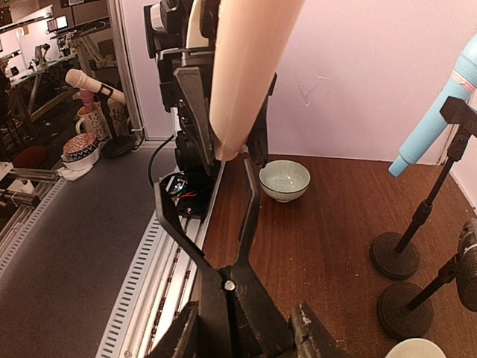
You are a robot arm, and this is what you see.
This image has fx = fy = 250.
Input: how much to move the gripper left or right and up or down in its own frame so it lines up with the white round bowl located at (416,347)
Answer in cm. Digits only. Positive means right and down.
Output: [24.4, 22.9]
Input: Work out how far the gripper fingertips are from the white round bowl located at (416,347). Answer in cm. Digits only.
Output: 34.0
